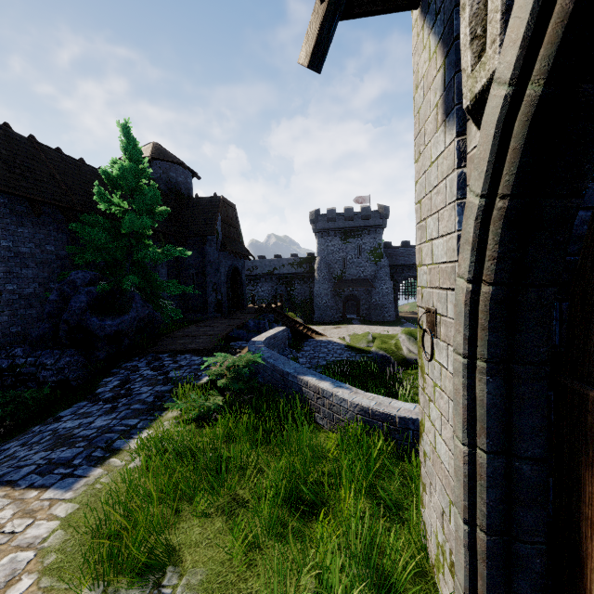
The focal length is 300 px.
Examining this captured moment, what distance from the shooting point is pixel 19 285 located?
1068cm

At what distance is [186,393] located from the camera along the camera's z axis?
261 inches

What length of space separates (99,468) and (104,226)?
33.3 feet

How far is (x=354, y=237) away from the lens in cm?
4506

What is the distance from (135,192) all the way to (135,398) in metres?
8.71

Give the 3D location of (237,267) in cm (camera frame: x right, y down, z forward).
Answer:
(-500, -244, 2483)

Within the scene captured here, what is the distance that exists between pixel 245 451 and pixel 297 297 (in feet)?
150

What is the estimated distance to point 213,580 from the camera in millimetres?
2619

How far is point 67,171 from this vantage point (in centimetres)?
1371

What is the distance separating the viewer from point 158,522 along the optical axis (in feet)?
9.75

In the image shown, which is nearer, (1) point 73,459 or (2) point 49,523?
(2) point 49,523

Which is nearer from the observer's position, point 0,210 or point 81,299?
point 81,299

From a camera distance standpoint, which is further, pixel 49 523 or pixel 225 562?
pixel 49 523

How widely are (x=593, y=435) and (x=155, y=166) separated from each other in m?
26.1

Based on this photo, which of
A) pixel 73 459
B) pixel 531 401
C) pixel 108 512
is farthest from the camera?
pixel 73 459

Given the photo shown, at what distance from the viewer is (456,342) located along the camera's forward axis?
53.0 inches

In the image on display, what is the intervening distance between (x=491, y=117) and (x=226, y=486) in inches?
171

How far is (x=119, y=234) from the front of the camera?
12.7 m

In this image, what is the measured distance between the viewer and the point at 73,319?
365 inches

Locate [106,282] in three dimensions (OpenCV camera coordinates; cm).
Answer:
(-687, -52, 1070)

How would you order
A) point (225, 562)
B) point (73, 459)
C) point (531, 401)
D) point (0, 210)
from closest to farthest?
1. point (531, 401)
2. point (225, 562)
3. point (73, 459)
4. point (0, 210)

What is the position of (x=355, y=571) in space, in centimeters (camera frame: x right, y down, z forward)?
(52, 243, 263)

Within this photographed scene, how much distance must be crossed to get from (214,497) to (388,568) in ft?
6.23
